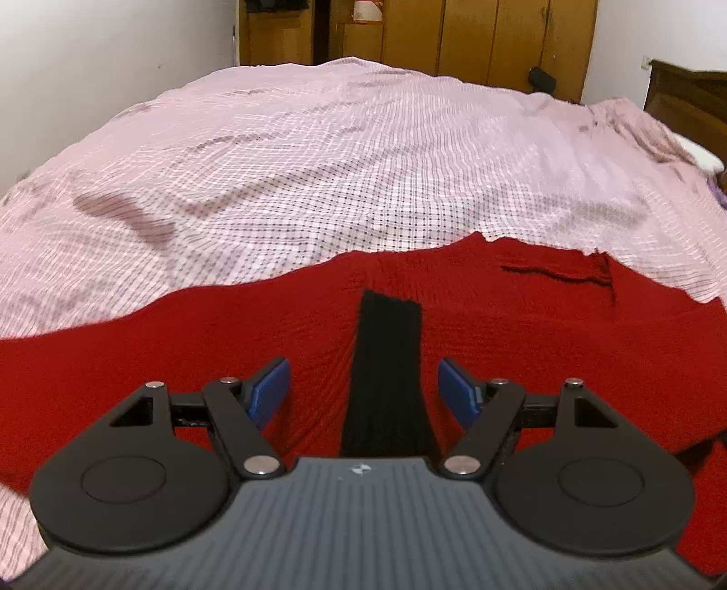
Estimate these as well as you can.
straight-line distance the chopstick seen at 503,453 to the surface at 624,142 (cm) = not visible
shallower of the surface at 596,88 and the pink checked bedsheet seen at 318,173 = pink checked bedsheet seen at 318,173
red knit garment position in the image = 227,345
